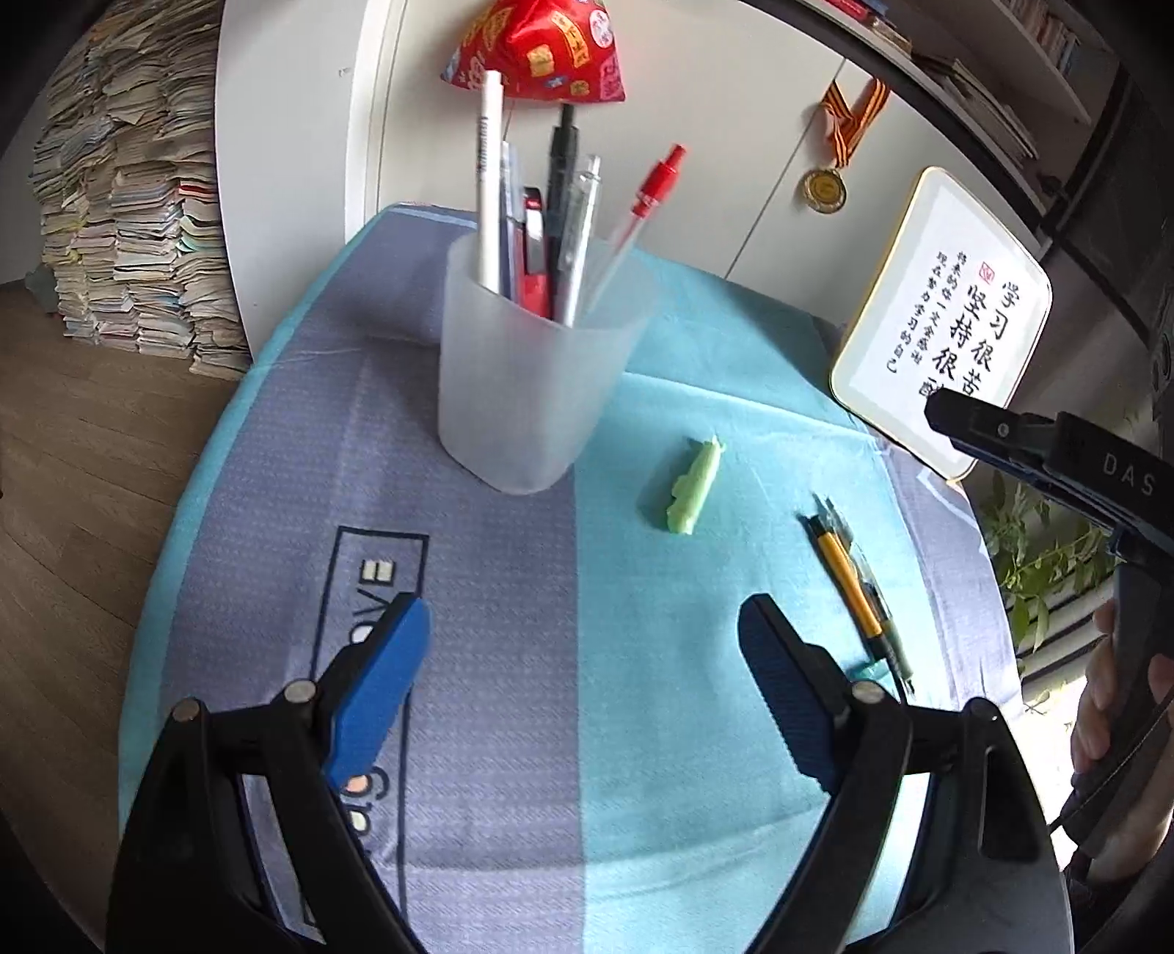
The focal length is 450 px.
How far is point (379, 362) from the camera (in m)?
0.216
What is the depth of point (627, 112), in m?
0.409
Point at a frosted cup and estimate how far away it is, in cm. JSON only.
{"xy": [527, 385], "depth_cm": 14.5}
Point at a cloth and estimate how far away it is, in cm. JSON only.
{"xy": [585, 776], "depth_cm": 13.9}
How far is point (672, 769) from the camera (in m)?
0.149
